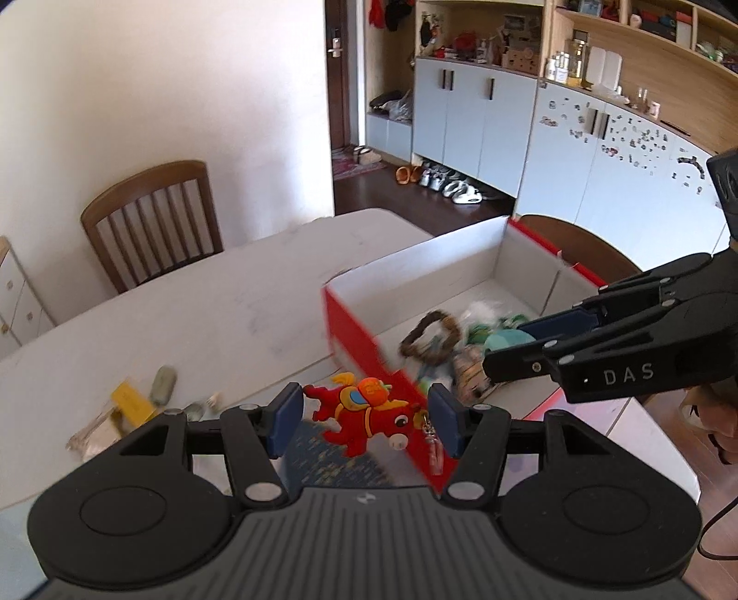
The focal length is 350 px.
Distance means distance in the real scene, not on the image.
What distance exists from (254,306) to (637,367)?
1.490 feet

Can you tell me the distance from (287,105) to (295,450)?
1.179 meters

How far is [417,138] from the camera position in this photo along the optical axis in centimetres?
244.4

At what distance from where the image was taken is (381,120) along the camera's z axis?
8.671ft

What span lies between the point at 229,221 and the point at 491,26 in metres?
2.209

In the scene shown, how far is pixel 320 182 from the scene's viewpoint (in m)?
1.374

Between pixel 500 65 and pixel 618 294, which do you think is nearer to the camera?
pixel 618 294

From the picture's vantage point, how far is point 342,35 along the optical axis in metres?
2.309

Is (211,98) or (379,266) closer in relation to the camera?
(379,266)

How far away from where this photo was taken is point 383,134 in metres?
2.721

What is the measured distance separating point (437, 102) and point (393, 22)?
105.6 centimetres

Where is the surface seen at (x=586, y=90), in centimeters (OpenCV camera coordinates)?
(125.1, -123.0, 136.1)

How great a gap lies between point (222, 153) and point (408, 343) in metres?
1.046

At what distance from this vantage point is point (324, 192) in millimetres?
1416

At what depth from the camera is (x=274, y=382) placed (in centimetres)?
38.1

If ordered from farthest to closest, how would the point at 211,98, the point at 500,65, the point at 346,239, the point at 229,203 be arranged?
1. the point at 500,65
2. the point at 229,203
3. the point at 211,98
4. the point at 346,239

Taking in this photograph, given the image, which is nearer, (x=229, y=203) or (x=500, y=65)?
(x=229, y=203)

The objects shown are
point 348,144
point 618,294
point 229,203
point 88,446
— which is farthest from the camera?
point 348,144

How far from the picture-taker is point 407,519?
50 mm

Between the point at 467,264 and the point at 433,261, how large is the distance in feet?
0.237

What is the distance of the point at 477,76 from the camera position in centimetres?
173.4

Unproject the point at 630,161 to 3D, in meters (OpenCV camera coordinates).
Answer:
(1.329, -0.731, 1.235)

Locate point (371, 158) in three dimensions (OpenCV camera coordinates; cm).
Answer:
(5.6, -128.6, 279.5)
